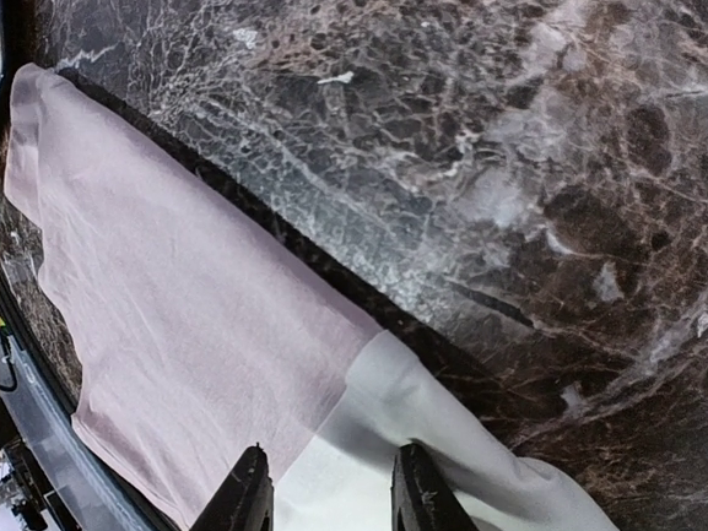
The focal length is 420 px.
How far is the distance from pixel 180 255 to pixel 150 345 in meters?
0.048

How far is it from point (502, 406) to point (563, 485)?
2.3 cm

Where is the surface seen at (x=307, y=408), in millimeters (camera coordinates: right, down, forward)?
(-12, 36, 102)

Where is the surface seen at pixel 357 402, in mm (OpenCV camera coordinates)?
(1, 31, 92)

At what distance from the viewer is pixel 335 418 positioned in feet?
0.319

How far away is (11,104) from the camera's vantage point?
16.6 centimetres

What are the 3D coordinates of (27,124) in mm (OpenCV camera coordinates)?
(-170, -76, 166)

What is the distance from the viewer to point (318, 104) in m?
0.083

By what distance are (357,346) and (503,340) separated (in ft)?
0.101

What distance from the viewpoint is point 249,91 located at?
9.1cm

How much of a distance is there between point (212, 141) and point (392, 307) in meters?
0.062

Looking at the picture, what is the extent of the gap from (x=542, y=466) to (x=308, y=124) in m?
0.087

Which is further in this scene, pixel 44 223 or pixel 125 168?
pixel 44 223

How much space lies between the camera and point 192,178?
108mm

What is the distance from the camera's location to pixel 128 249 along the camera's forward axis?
0.134 m

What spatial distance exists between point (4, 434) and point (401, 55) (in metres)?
2.199

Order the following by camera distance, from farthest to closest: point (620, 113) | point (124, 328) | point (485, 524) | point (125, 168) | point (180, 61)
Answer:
point (124, 328)
point (125, 168)
point (180, 61)
point (485, 524)
point (620, 113)

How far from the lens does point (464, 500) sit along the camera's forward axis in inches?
3.22

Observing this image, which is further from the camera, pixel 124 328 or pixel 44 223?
pixel 44 223

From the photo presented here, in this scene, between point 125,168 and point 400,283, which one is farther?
point 125,168

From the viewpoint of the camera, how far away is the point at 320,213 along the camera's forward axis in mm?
89

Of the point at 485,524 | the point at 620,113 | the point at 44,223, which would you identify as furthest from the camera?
the point at 44,223

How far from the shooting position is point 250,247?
0.324ft
